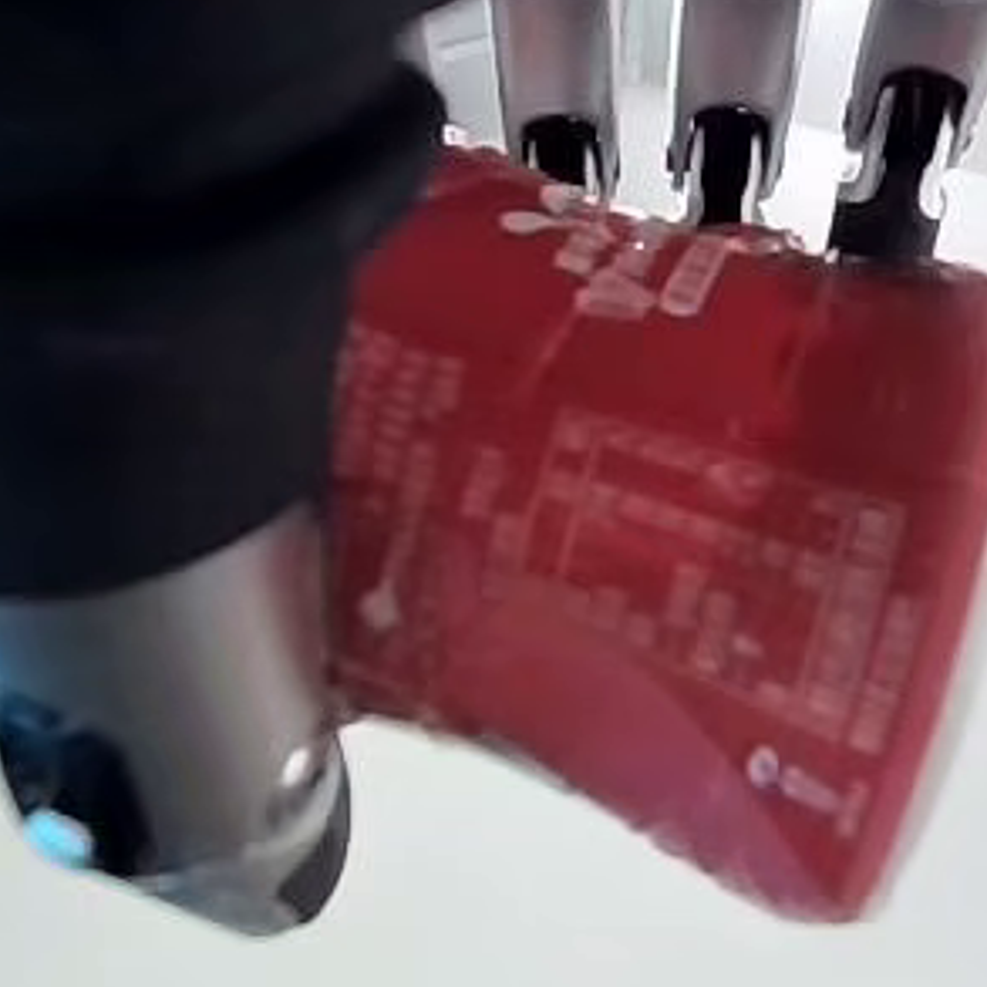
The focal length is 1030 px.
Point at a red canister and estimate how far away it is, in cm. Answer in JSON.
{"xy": [675, 574], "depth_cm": 9.0}
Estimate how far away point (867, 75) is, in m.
0.144
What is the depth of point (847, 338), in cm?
9.6
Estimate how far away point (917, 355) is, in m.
0.094
